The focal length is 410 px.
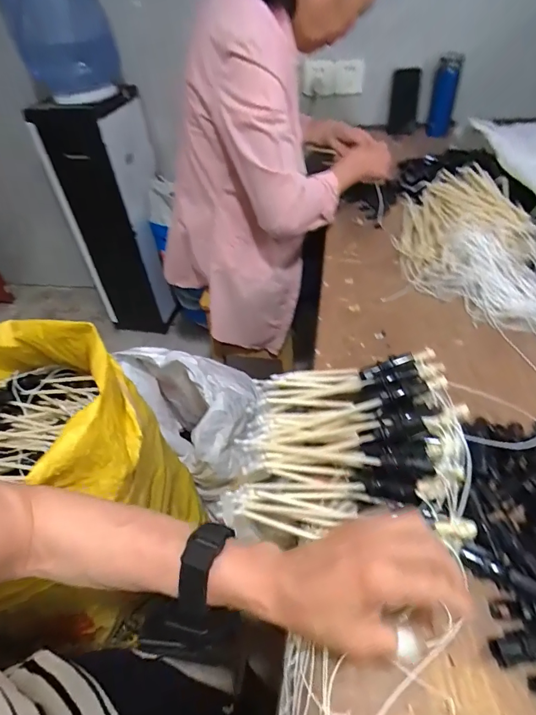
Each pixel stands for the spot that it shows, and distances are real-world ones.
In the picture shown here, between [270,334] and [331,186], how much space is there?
15.60 inches

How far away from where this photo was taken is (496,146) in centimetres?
87.0

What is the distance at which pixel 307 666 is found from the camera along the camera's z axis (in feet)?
1.087

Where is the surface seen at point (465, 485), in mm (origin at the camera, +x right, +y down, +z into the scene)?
(178, 115, 369)

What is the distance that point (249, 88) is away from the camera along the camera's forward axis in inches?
24.98

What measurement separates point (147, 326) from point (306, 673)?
145.8 centimetres

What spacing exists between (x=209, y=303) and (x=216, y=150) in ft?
1.198

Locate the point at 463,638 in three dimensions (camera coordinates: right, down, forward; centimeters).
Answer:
(16.2, 23.2, 34.0)

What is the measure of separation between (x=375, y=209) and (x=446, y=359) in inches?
17.14

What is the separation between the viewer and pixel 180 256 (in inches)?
41.67

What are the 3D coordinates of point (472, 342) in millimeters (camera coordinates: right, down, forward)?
(290, -21, 583)

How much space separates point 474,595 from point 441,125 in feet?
4.278

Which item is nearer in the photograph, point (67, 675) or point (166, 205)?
point (67, 675)

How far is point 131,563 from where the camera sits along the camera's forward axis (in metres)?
0.295

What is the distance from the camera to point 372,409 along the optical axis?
1.454 feet

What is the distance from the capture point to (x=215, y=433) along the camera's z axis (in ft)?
2.644

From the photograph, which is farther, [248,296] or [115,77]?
[115,77]

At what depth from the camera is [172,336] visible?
1.637 meters

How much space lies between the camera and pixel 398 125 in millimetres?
1285

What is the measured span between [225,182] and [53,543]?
657 mm

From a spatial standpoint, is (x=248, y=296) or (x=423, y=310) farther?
(x=248, y=296)

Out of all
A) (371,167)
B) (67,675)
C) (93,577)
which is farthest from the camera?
(371,167)

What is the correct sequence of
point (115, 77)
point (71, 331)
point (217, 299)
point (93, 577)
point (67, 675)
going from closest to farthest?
1. point (93, 577)
2. point (67, 675)
3. point (71, 331)
4. point (217, 299)
5. point (115, 77)
